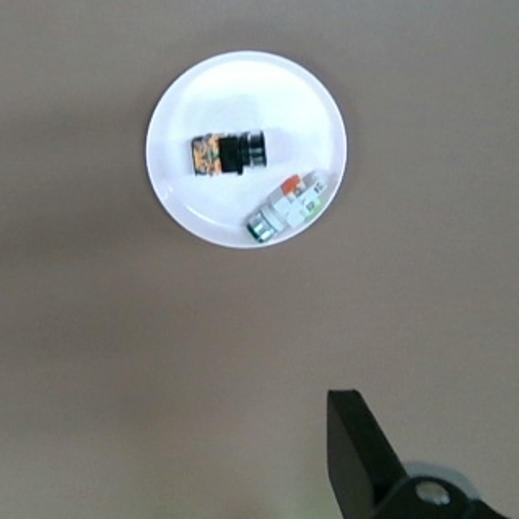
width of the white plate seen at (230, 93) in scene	18.7 cm
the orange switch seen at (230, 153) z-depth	57.5 cm
